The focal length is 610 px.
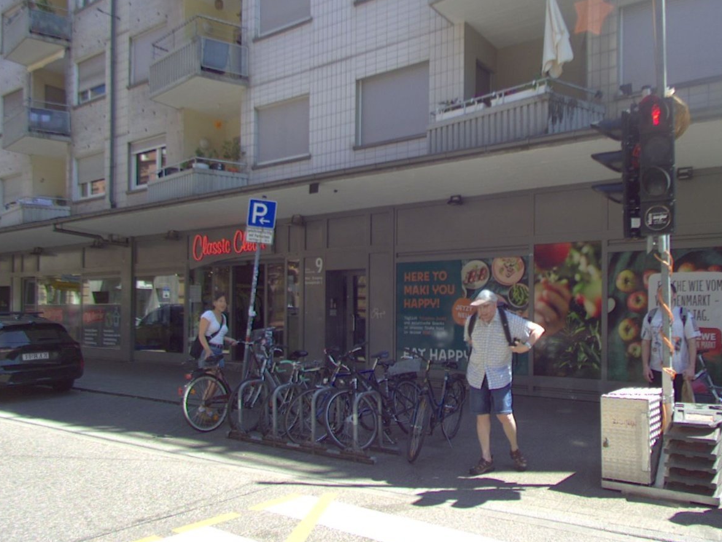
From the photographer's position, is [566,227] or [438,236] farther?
[438,236]

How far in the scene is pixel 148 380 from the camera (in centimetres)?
1356

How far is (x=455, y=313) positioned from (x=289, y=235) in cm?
344

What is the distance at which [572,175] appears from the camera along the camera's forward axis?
363 inches

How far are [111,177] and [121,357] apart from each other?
5.00 metres

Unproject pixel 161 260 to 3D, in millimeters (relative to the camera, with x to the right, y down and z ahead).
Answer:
(-5290, -267, 17055)

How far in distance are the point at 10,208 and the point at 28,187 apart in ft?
3.86

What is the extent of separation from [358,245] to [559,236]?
14.2ft

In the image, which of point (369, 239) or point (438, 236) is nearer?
point (438, 236)

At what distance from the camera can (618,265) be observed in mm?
9027

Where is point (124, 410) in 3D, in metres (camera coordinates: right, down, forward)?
(-3.74, 2.17, 10.06)

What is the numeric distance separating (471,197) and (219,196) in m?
4.91

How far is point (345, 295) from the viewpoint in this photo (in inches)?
507

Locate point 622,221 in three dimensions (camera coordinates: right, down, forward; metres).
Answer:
(3.97, -0.73, 9.00)

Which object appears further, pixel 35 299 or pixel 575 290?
pixel 35 299

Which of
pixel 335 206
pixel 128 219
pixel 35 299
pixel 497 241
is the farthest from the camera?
pixel 35 299

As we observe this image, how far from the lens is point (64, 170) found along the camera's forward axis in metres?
21.1

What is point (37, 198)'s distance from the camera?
2108cm

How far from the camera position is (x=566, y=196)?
9.68m

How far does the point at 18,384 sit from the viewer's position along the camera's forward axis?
10800 millimetres

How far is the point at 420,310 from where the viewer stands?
449 inches

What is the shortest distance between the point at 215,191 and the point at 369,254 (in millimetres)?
3672

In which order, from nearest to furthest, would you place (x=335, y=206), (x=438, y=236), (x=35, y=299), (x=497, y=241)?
1. (x=497, y=241)
2. (x=438, y=236)
3. (x=335, y=206)
4. (x=35, y=299)
